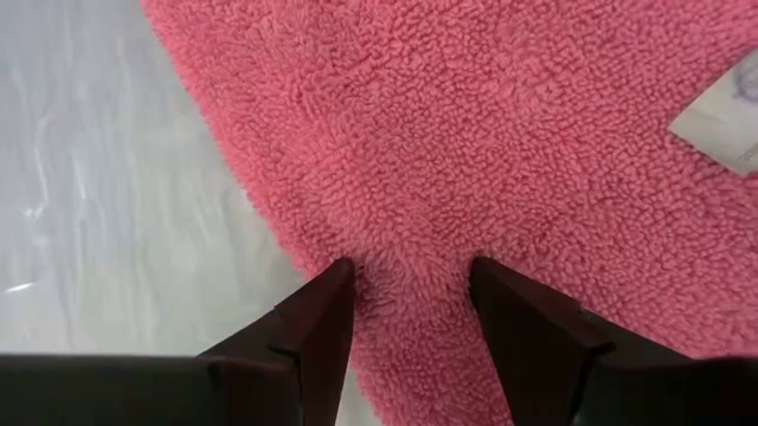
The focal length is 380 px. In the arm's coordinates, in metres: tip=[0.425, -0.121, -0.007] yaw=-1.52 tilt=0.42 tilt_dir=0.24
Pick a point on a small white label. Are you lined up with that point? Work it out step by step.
Small white label: at (725, 109)
Going straight down, the gripper lands at: (417, 283)
Offset right in the picture ≈ 0.076 m
Offset up in the picture ≈ 0.044 m
Picture right, in the arm's axes = (cos(yaw), sin(yaw)) = (cos(-1.52), sin(-1.52)) = (0.051, -0.999)
Picture up, in the arm's axes = (-sin(yaw), cos(yaw)) = (0.999, 0.051)
Move = offset right * picture right + offset up * picture up = 0.076 * (0.051, -0.999) + 0.044 * (0.999, 0.051) = (0.048, -0.074) m
New position = tip + move = (0.425, -0.121) + (0.048, -0.074) = (0.473, -0.195) m
Length of the move = sqrt(0.048^2 + (-0.074)^2) = 0.088 m
Lined up (within 0.02 m)? 0.088 >= 0.02, so no
